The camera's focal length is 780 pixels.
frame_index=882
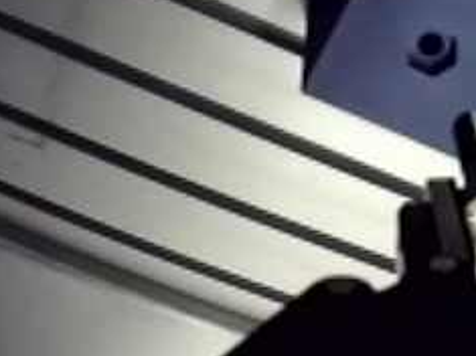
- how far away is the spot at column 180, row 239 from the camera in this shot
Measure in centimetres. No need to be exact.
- About 43 centimetres.
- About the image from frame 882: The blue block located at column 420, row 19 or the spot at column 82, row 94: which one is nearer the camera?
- The blue block located at column 420, row 19.
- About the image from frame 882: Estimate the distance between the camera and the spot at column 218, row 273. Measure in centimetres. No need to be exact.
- About 45 centimetres.
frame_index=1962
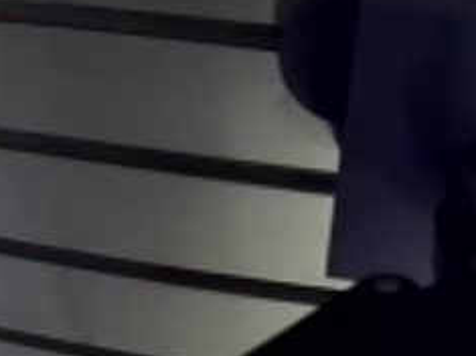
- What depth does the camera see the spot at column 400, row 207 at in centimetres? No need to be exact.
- About 18 centimetres.
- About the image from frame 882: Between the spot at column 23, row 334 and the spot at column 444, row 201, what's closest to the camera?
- The spot at column 444, row 201.
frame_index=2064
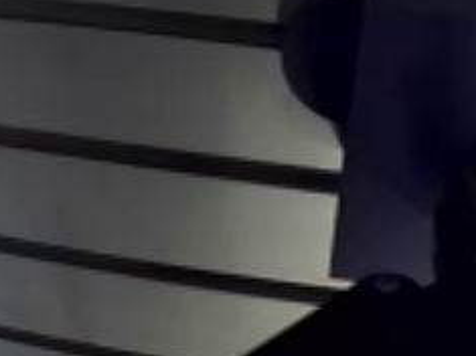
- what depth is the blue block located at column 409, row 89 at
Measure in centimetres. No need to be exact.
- About 17 centimetres.
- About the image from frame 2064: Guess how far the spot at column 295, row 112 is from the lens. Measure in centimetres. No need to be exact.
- About 25 centimetres.
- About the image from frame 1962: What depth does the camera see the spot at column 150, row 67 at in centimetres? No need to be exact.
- About 26 centimetres.
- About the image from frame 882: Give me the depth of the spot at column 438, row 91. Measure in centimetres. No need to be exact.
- About 29 centimetres.
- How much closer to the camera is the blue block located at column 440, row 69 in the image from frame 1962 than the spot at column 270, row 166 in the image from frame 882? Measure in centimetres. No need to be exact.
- 24 centimetres.
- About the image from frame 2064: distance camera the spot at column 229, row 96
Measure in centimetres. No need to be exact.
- About 25 centimetres.
